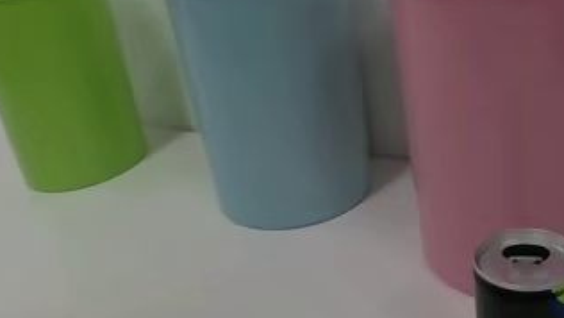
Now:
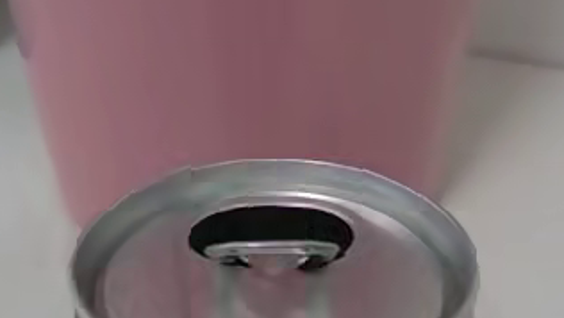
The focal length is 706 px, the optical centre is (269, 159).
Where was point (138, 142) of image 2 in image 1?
[473, 231]
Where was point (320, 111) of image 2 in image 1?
[554, 219]
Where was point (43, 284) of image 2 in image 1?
[425, 297]
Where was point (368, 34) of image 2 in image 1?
out of view
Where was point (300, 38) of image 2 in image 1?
[544, 188]
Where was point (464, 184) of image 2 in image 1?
out of view
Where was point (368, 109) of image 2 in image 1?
out of view
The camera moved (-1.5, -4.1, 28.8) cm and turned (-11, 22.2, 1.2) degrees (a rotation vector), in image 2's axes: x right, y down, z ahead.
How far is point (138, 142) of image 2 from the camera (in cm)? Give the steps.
Same point in image 1: (473, 231)
Lens distortion: small
Without the rotation = (473, 231) rotated by (11, -22.2, -1.2) degrees = (193, 92)
Disparity in x = 193 - 138 = 55 px
Pixels from centre = 193 - 269 = -76 px
Depth = (focal length · move right - pixels from centre · move ahead) / disparity = (706 · (-1.5) - (-76) · 28.8) / 55 = (-1059 - (-2188.8)) / 55 = 1129.8 / 55 = 20.5 cm
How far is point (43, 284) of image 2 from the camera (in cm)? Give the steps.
Same point in image 1: (425, 297)
Lens distortion: small
Without the rotation = (425, 297) rotated by (11, -22.2, -1.2) degrees = (148, 157)
Disparity in y = 157 - 284 = -127 px
Pixels from centre = 157 - 159 = -2 px
Depth = (focal length · move down - pixels from centre · move ahead) / disparity = (706 · (-4.1) - (-2) · 28.8) / (-127) = (-2894.6 - (-57.6)) / (-127) = -2837 / (-127) = 22.3 cm
